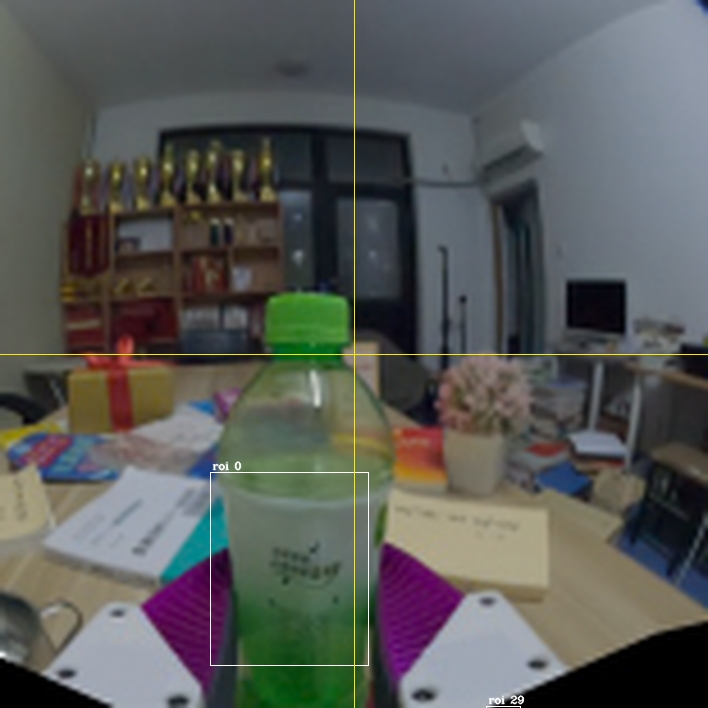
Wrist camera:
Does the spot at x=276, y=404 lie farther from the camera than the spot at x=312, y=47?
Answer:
no
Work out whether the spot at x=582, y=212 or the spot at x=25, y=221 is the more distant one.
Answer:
the spot at x=582, y=212
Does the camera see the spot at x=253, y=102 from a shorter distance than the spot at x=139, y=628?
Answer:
no
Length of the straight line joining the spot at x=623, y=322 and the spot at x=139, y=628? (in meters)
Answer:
roughly 2.58 m
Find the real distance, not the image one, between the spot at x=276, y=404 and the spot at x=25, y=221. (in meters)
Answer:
roughly 2.91 m
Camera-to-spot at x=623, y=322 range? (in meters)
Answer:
roughly 1.99 m
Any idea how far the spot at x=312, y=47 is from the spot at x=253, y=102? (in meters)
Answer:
roughly 1.00 m
